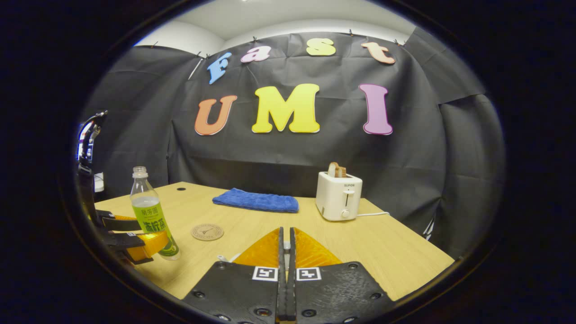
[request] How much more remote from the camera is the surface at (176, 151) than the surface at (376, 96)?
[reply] 28 cm more distance.
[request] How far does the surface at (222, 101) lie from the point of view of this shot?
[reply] The camera is 75 cm from the surface at (222, 101).
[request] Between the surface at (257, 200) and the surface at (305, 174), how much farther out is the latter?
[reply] It's 11 cm farther away.
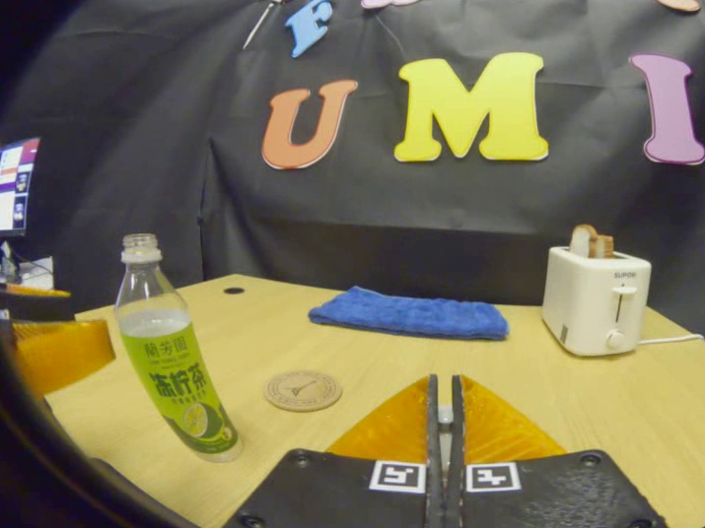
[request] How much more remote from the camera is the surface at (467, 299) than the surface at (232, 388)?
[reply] 32 cm more distance.
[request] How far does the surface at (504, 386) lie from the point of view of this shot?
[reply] The camera is 33 cm from the surface at (504, 386).
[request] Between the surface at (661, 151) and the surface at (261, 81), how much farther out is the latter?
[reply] It's 55 cm farther away.
